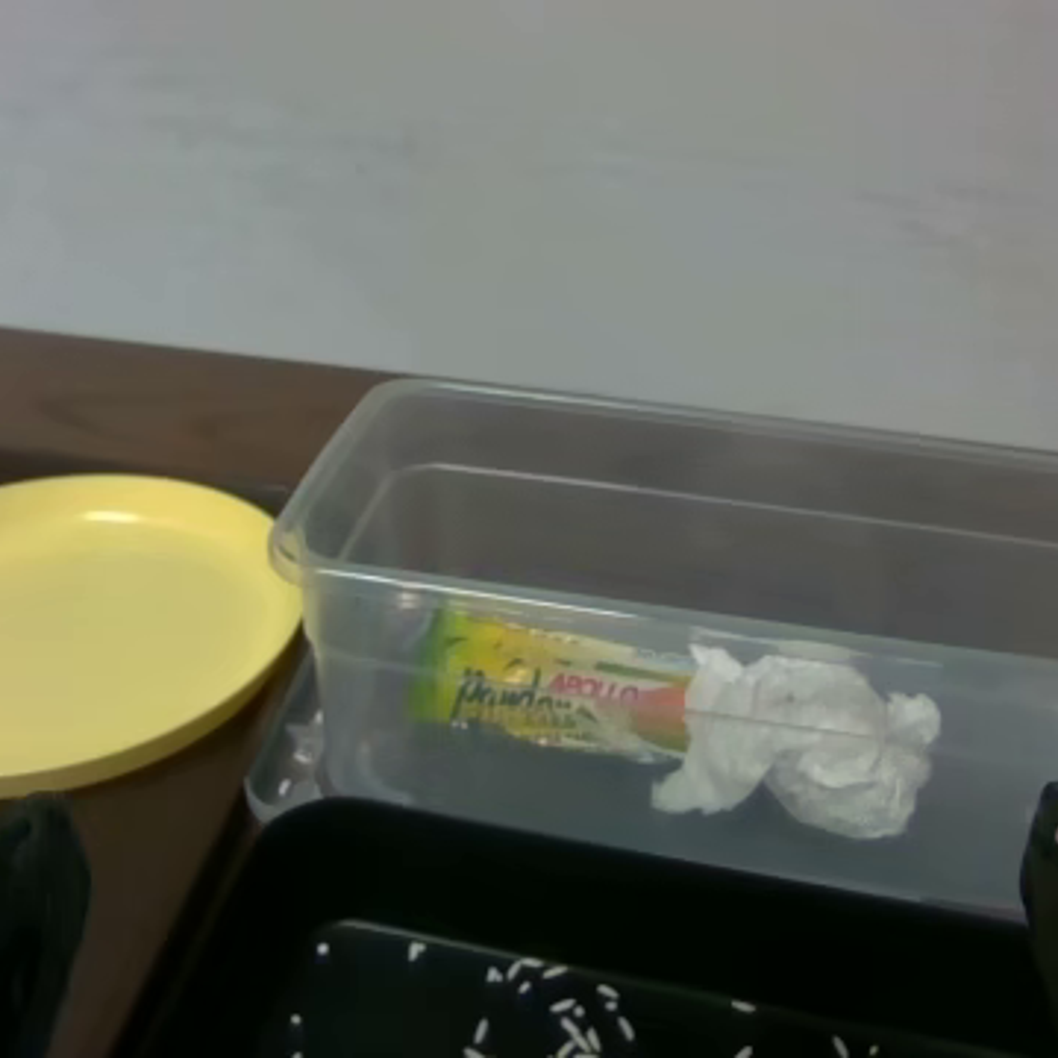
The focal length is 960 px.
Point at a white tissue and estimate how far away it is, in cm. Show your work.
Location: (794, 724)
Opposite edges: (688, 729), (927, 760)
Size in the image = sqrt((927 - 688)^2 + (760 - 729)^2) = 241 px
Actual size ≈ 6.6 cm
Distance = focal length * actual size / size in the image = 960 * 6.6 / 241 = 26.3 cm
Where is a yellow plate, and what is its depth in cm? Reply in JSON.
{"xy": [45, 630], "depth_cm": 36.6}
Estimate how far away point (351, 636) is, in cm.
26.3
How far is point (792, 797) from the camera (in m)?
0.272
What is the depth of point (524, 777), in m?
0.287
